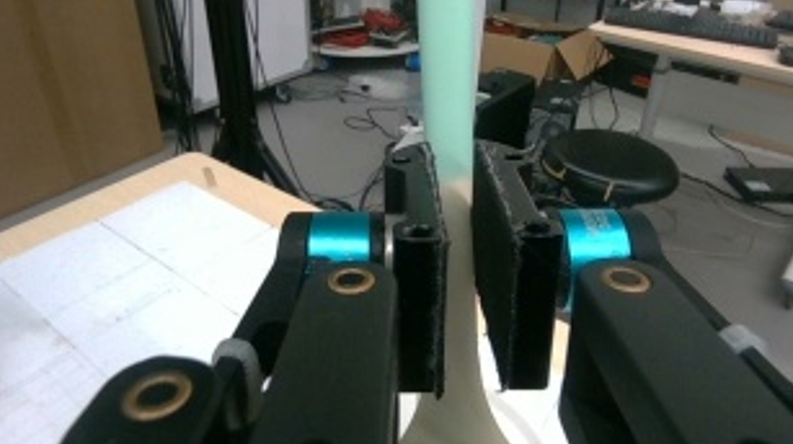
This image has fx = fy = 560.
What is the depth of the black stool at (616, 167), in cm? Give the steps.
Physical size ≈ 28.9 cm
Endpoints: (543, 167), (675, 167)
Apparent size = 675 − 543 = 132 px
Depth = focal length × physical size / apparent size = 560 × 28.9 / 132 = 122.6 cm
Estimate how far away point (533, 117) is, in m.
1.858
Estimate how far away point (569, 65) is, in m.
2.631
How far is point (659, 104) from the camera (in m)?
1.863
